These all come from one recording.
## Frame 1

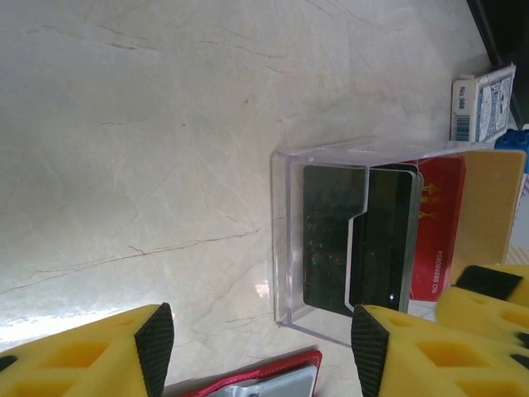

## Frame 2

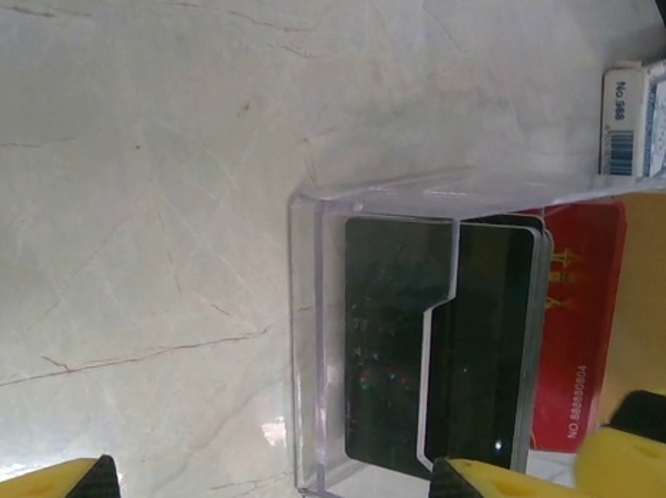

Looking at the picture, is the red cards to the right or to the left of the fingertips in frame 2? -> Right
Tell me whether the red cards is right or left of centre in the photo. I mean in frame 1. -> Right
